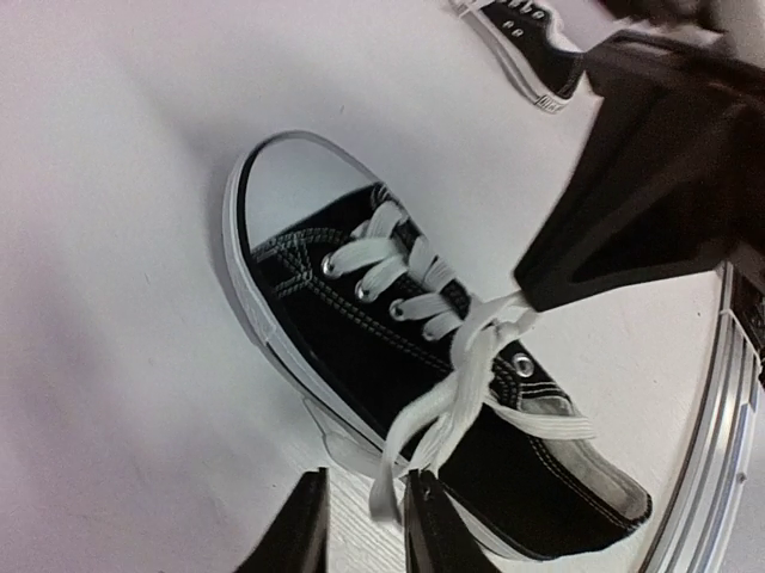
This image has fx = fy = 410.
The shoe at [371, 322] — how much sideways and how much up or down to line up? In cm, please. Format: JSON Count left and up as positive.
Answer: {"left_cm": 0.1, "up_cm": 0.0}
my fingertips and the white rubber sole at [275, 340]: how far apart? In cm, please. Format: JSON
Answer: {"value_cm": 8.6}
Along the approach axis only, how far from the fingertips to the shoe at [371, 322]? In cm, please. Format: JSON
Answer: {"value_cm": 7.9}
